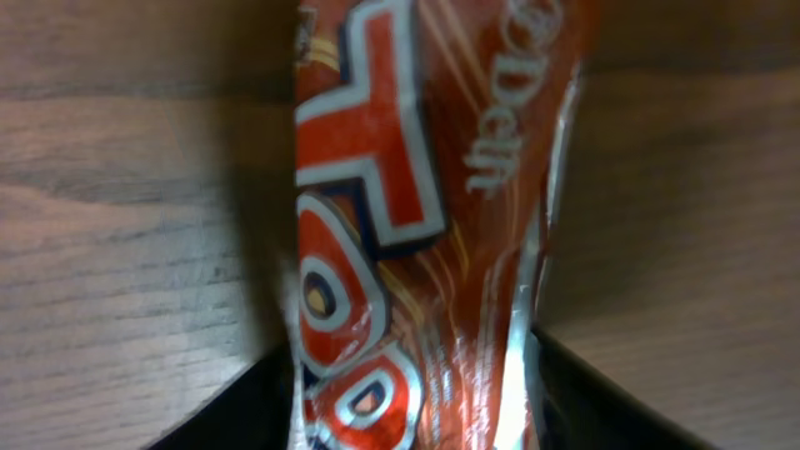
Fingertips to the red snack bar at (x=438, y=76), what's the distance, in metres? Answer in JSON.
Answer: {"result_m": 0.067}
